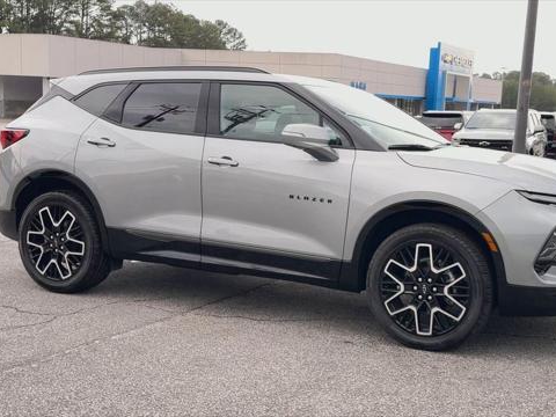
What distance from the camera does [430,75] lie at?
72.9 meters

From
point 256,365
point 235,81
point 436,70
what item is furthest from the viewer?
point 436,70

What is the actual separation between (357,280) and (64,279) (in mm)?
2490

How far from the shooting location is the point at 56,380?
408cm

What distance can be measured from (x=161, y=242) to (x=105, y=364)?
1358 millimetres

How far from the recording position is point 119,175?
18.6 feet

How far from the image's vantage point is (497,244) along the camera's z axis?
442 centimetres

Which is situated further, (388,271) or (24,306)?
(24,306)

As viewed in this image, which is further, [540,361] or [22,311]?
[22,311]

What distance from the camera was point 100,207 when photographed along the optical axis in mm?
5770

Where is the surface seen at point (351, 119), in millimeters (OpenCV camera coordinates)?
(512, -617, 5052)

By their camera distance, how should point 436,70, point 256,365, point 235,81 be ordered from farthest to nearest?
point 436,70 → point 235,81 → point 256,365

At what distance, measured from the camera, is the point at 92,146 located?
229 inches

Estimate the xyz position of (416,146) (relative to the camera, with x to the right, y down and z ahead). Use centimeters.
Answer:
(98, -44, 510)

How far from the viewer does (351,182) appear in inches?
189

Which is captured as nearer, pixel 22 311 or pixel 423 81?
pixel 22 311

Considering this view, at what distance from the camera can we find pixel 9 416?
11.9 feet

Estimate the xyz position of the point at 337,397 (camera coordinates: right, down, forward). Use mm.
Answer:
(318, 1010, 3872)

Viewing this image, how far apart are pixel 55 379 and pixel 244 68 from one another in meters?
2.65

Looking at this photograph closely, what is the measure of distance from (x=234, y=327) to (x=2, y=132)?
2.71m

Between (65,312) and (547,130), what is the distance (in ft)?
57.6

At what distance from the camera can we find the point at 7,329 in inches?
197

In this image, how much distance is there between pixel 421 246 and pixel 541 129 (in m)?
14.2
